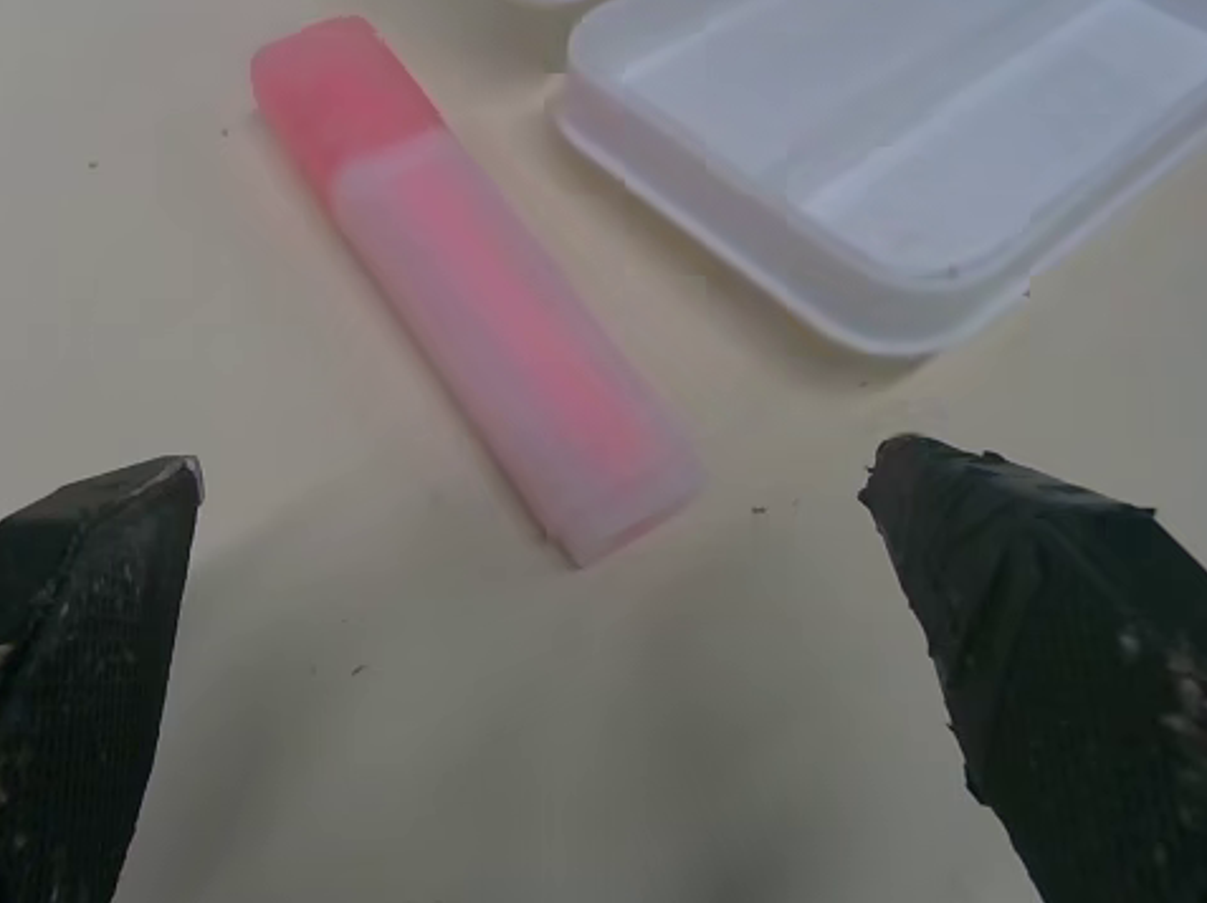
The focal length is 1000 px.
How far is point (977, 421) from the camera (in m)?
0.16
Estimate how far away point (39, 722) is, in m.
0.07
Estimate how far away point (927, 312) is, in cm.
17.0
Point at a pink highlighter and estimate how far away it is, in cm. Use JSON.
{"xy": [573, 423], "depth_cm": 15.3}
